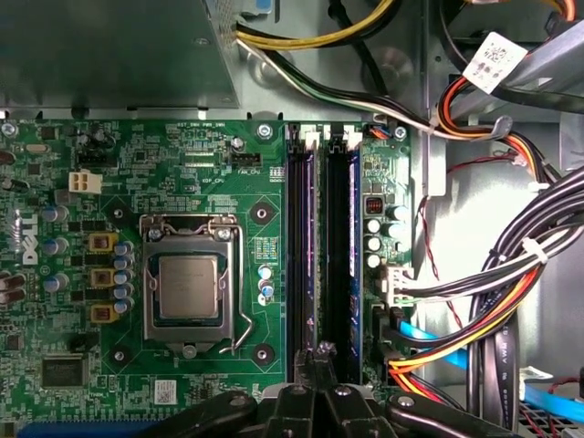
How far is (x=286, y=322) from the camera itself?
19.0 centimetres

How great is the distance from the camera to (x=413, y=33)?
0.204 meters

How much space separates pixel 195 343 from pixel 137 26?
14.6 centimetres

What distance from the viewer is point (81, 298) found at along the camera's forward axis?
0.188 m

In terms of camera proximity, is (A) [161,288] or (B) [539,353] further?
(B) [539,353]

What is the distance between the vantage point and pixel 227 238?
189mm

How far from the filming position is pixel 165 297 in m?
0.184

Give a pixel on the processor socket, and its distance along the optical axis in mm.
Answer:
(187, 287), 185 mm

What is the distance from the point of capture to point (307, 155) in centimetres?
18.5

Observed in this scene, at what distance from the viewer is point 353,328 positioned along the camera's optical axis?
0.176m

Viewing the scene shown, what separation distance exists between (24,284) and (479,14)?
0.269 m

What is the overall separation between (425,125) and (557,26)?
6.6 centimetres

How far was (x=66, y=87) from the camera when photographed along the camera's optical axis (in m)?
0.167

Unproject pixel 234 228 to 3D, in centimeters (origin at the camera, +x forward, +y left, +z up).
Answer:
(19.1, 3.0, -0.2)

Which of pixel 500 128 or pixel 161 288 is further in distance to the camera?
pixel 161 288

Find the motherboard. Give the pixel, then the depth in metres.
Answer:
(138, 182), 0.190 metres

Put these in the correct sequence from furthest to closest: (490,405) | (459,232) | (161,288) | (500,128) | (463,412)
1. (459,232)
2. (161,288)
3. (500,128)
4. (490,405)
5. (463,412)

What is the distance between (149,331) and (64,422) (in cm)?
6.7

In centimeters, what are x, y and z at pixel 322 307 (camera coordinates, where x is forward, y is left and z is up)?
(18.9, -1.7, -4.3)
